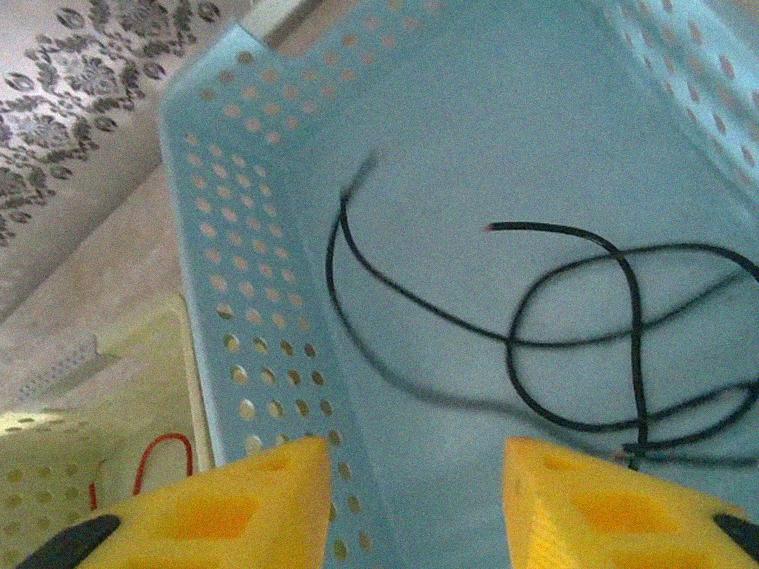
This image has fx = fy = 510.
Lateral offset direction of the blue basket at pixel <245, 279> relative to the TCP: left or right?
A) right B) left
B

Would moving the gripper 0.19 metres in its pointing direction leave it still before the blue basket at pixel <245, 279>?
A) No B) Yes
A

